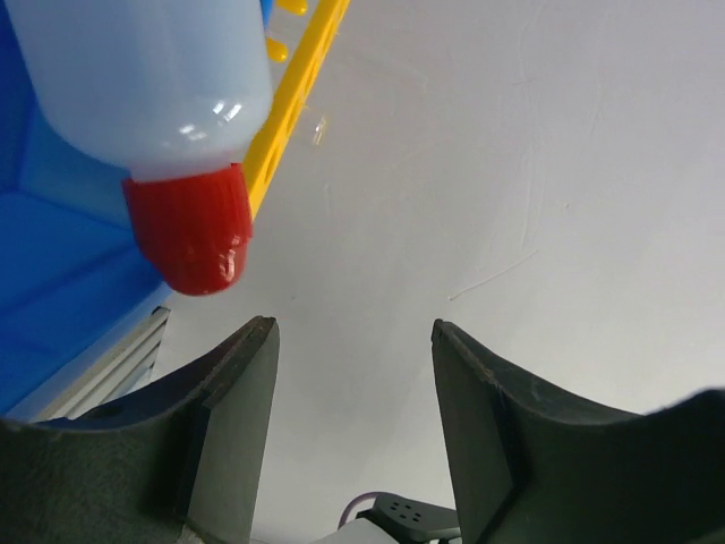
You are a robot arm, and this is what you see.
Holding the camera still, in which sideways direction must the blue compartmented bin at [79, 283] be moved to be centred in the image? Return JSON. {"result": "right"}
relative to the red cap at [193, 221], is the blue compartmented bin at [79, 283] left or right in the picture? Return JSON. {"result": "left"}
In the photo, is the blue compartmented bin at [79, 283] further right or further left than the yellow rack at [267, 146]? Return JSON. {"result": "left"}
Is the yellow rack at [267, 146] a place that the red cap at [193, 221] reaches by moving closer to the camera or farther from the camera? Return JSON. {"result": "farther"}
Can you tell me if the red cap at [193, 221] is too wide for a gripper that opens to 2 cm? Return JSON. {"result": true}
Identify the direction, left or right, in which the white squeeze bottle must move to be horizontally centred in the picture. Return JSON. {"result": "right"}
Is the white squeeze bottle down or up from the blue compartmented bin at [79, 283], going by the image? Return JSON. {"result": "up"}
